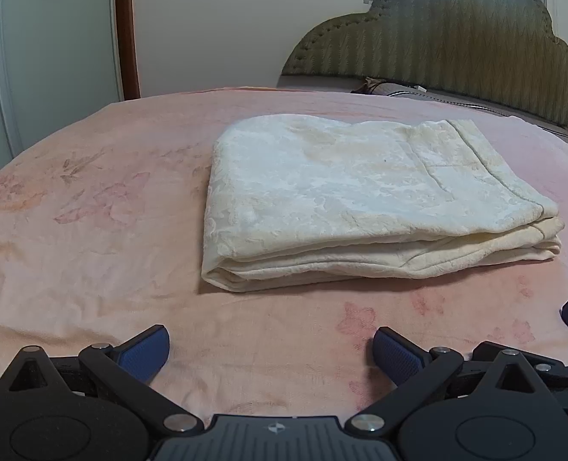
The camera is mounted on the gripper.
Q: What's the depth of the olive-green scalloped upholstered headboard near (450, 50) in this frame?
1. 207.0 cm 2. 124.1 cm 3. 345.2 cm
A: 2
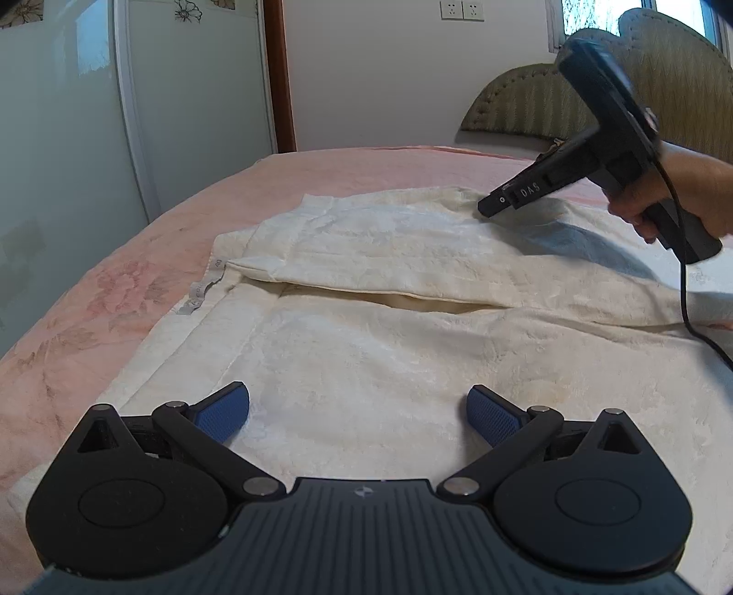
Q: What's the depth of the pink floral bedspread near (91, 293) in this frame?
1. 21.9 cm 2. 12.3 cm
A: 1
